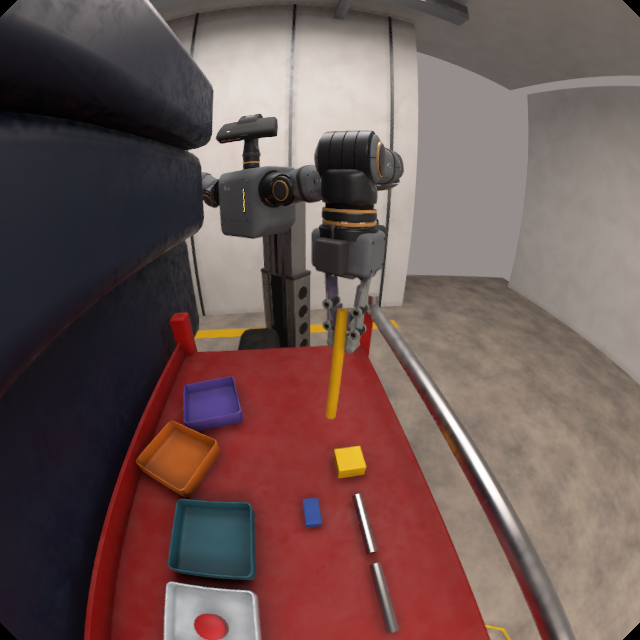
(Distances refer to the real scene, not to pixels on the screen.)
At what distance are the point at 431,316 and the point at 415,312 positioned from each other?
19.4cm

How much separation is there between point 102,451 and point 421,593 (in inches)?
23.19

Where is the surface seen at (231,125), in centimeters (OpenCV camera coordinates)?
(-30.4, -66.9, 70.7)

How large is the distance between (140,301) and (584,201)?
4.61 meters

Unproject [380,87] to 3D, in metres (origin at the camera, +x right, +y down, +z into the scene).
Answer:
(0.601, -2.308, 1.875)

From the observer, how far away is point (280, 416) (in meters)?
0.56

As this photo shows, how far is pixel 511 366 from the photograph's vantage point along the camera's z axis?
198.3cm

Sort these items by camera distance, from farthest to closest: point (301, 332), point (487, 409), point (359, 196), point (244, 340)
point (487, 409), point (301, 332), point (244, 340), point (359, 196)

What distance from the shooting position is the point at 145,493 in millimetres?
346

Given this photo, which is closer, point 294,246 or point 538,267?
point 294,246

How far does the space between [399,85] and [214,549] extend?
3.31 m

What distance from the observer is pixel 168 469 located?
1.318 feet

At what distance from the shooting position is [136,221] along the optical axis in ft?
1.25

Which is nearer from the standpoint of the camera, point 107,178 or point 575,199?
point 107,178

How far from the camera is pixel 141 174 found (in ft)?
1.22

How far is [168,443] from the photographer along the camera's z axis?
457 millimetres

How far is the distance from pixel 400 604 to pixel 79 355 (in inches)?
25.30

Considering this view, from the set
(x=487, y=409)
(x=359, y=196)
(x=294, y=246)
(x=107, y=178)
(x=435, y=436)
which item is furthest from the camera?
(x=487, y=409)

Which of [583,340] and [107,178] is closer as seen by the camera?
[107,178]

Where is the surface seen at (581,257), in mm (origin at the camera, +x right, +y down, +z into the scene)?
(3619, -865, 2325)

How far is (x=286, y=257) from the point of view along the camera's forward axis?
103.5 cm

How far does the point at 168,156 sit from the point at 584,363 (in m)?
3.75

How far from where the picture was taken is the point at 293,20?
4.535 ft
